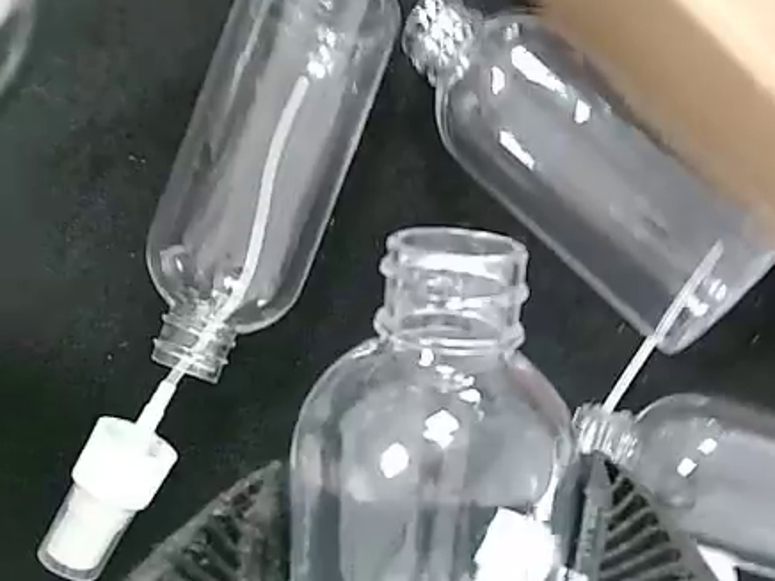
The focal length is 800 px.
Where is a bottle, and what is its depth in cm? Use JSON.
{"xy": [528, 121], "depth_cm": 20.8}
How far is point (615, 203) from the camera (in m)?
0.207
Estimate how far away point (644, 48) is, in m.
0.205
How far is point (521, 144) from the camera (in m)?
0.209
